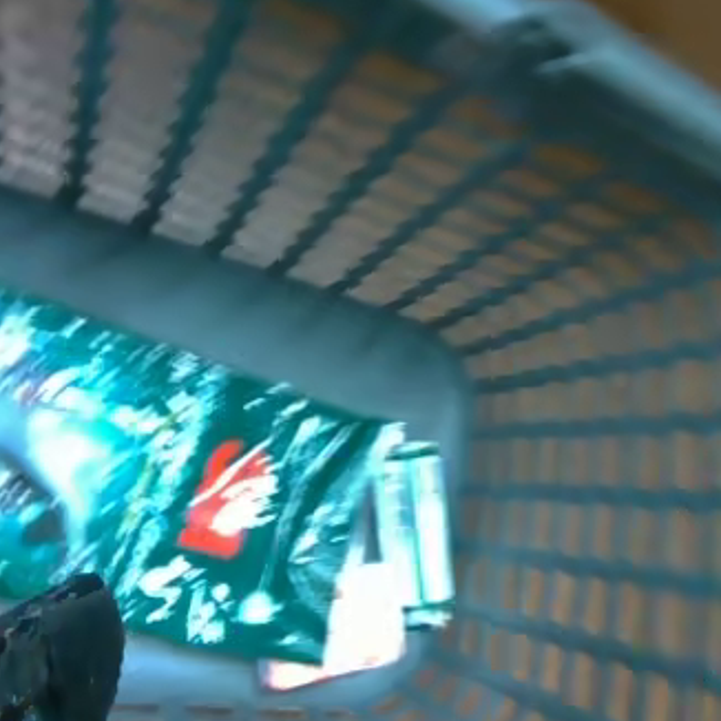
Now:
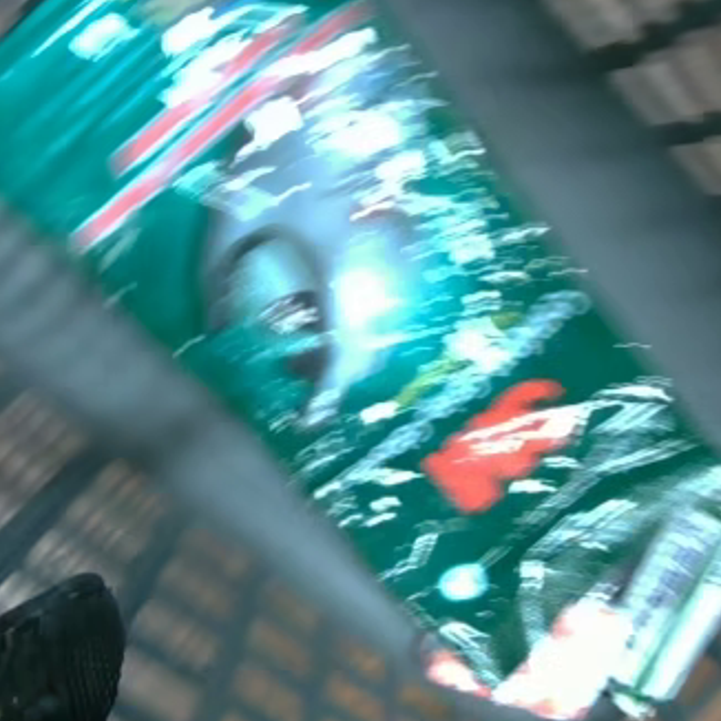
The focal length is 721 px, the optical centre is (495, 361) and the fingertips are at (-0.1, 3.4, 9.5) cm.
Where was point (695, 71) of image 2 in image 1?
[191, 203]
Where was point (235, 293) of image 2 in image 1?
out of view
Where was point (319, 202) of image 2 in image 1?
out of view
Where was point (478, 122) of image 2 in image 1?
[77, 304]
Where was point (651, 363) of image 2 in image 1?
[295, 391]
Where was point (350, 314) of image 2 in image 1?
[58, 474]
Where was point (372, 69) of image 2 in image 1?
out of view
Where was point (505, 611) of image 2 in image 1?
[296, 607]
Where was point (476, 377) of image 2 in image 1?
[176, 465]
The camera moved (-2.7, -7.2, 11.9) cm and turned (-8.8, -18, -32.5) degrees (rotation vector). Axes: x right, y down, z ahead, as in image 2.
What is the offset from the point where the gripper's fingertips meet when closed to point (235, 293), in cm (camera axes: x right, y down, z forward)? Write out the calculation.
Match in image 1: out of view, so can't triangulate
Depth ≈ 25.3 cm
Right of the camera = (x - centre x) · depth / focal length = (235 - 495) · 25.3 / 721 = -9.1 cm
Down from the camera = (y - centre y) · depth / focal length = (293 - 361) · 25.3 / 721 = -2.4 cm
From the fingertips = (right, down, depth) - fingertips = (-9.1, -2.4, 25.3) - (-0.1, 3.4, 9.5) = (-9.0, -5.8, 15.8) cm
Between the fingers? no
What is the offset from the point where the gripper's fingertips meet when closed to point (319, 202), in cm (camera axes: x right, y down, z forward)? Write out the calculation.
Match in image 1: out of view, so can't triangulate
Depth ≈ 25.1 cm
Right of the camera = (x - centre x) · depth / focal length = (319 - 495) · 25.1 / 721 = -6.1 cm
Down from the camera = (y - centre y) · depth / focal length = (202 - 361) · 25.1 / 721 = -5.5 cm
From the fingertips = (right, down, depth) - fingertips = (-6.1, -5.5, 25.1) - (-0.1, 3.4, 9.5) = (-6.0, -8.9, 15.6) cm
Between the fingers? no
